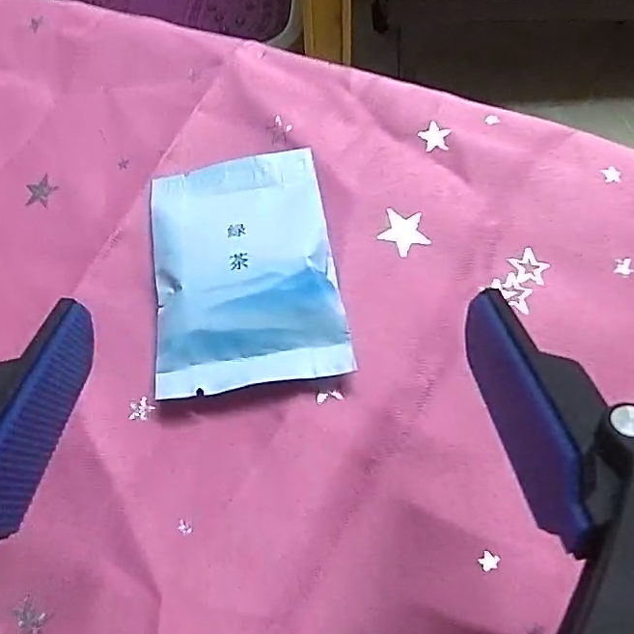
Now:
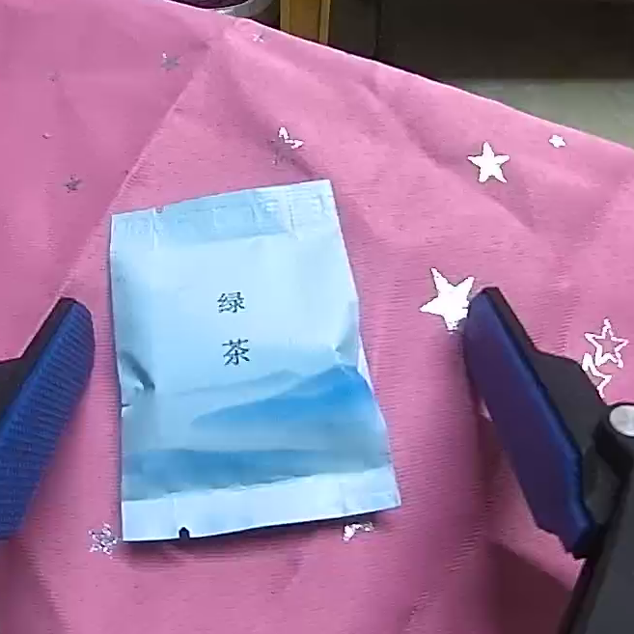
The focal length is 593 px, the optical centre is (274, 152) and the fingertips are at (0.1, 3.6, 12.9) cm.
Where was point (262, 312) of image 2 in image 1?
[257, 235]
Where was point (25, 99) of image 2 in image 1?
[83, 107]
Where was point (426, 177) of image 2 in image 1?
[385, 148]
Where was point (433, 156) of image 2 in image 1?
[391, 134]
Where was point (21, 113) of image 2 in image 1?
[81, 117]
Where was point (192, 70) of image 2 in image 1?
[211, 80]
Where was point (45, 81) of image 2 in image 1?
[98, 93]
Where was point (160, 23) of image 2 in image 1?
[187, 47]
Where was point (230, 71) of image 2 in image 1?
[239, 79]
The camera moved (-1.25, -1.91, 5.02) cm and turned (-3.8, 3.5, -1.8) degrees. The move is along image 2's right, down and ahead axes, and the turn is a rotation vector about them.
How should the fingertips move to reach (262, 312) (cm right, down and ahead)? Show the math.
Same point in image 1: (257, 235)
Lens distortion: small
Without the rotation = (257, 235) rotated by (3.8, -3.5, 1.8) degrees = (219, 194)
Disparity in y = 194 − 312 = -118 px
Pixels from centre = 194 − 152 = 42 px
Depth = (focal length × move down − pixels from centre × move ahead) ÷ disparity = (593 × (-1.91) − 42 × 5.02) ÷ (-118) = (-1132.63 − 210.84) ÷ (-118) = -1343.47 ÷ (-118) = 11.4 cm
Right of the camera = (x − centre x) × depth ÷ focal length = (262 − 274) × 11.4 ÷ 593 = -0.2 cm
Down from the camera = (y − centre y) × depth ÷ focal length = (312 − 152) × 11.4 ÷ 593 = 3.1 cm
From the fingertips = (right, down, depth) − fingertips = (-0.2, 3.1, 11.4) − (0.1, 3.6, 12.9) = (-0.3, -0.5, -1.5) cm
Between the fingers? yes
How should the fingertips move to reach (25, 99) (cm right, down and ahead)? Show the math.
Same point in image 1: (83, 107)
Lens distortion: noticeable, but triangulation still works here
Without the rotation = (83, 107) rotated by (3.8, -3.5, 1.8) degrees = (43, 59)
Disparity in y = 59 − 99 = -40 px
Pixels from centre = 59 − 152 = -93 px
Depth = (focal length × move down − pixels from centre × move ahead) ÷ disparity = (593 × (-1.91) − (-93) × 5.02) ÷ (-40) = (-1132.63 − (-466.86)) ÷ (-40) = -665.77 ÷ (-40) = 16.6 cm
Right of the camera ≈ -7.5 cm
Down from the camera ≈ -1.6 cm
From the fingertips = (right, down, depth) − fingertips = (-7.5, -1.6, 16.6) − (0.1, 3.6, 12.9) = (-7.6, -5.2, 3.7) cm
Between the fingers? no
